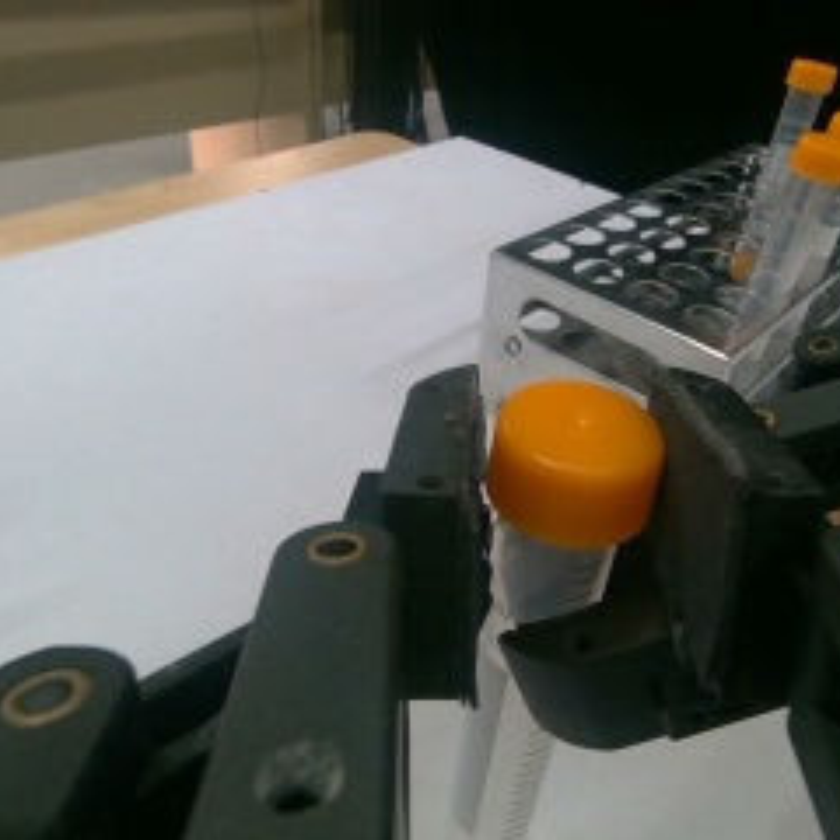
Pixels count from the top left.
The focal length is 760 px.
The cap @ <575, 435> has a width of 2.1 cm.
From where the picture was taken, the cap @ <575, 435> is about 9.6 cm away.
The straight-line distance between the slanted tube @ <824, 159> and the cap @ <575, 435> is 21.1 cm.
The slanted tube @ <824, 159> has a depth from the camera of 25.6 cm.
